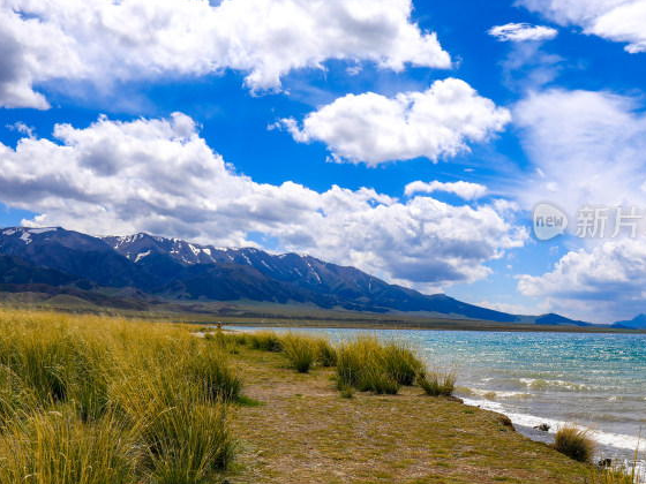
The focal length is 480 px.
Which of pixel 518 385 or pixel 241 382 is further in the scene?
pixel 518 385

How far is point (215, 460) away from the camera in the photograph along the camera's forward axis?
5441mm

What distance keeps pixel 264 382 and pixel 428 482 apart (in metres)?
7.63

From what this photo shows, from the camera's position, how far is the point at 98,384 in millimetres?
7109

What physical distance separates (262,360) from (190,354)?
29.8ft

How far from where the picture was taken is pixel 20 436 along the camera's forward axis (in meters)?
3.75

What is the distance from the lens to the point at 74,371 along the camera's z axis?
24.9ft

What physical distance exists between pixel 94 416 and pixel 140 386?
79cm

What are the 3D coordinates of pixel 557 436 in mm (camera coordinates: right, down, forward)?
(3873, 3208, 8022)

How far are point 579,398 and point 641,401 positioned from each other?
1.78 metres

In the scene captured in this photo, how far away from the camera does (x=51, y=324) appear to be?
423 inches

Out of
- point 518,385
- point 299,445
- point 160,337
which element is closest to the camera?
point 299,445

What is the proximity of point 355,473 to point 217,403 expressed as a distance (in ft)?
6.26

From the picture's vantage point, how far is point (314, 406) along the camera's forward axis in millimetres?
9954

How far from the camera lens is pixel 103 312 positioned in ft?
55.8

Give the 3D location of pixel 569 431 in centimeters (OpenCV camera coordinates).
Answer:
(405, 313, 800)

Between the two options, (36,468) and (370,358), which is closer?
(36,468)

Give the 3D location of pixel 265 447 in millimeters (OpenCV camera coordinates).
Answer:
(-791, 2867, 6820)

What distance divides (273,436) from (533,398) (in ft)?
39.0

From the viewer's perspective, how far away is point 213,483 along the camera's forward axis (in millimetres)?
5144

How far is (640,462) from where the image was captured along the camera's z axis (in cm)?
798

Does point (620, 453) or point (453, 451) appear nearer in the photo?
point (453, 451)

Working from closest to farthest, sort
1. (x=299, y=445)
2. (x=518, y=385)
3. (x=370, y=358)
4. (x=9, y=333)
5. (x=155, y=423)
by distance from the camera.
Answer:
(x=155, y=423)
(x=299, y=445)
(x=9, y=333)
(x=370, y=358)
(x=518, y=385)
